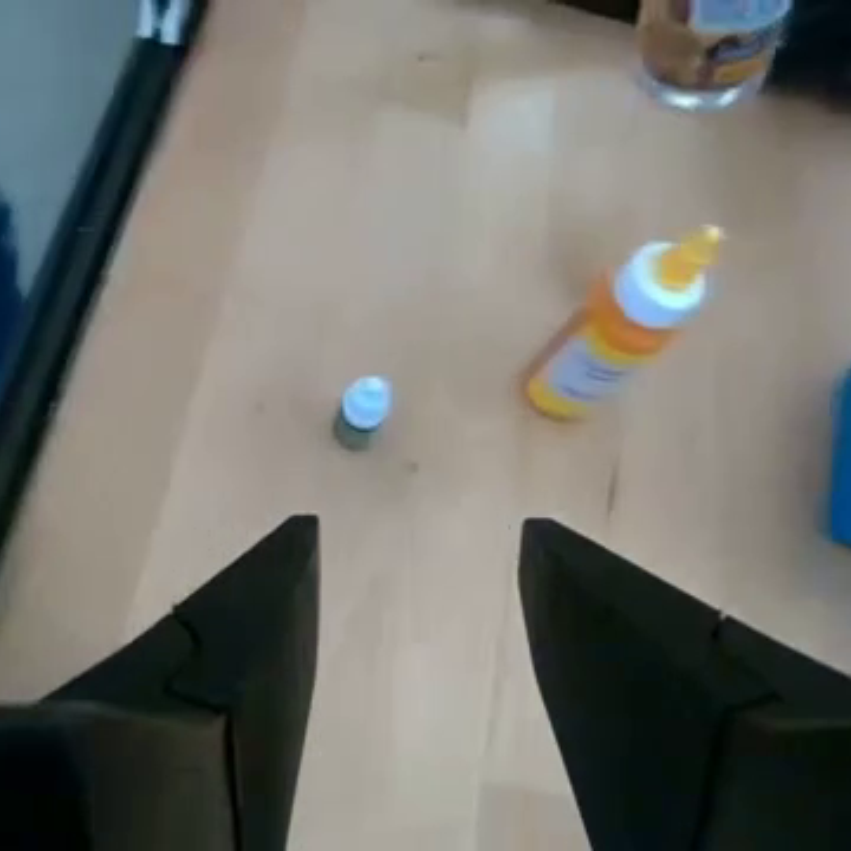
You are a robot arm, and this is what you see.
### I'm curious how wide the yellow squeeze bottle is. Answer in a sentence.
The real-world width of the yellow squeeze bottle is close to 3.1 cm.

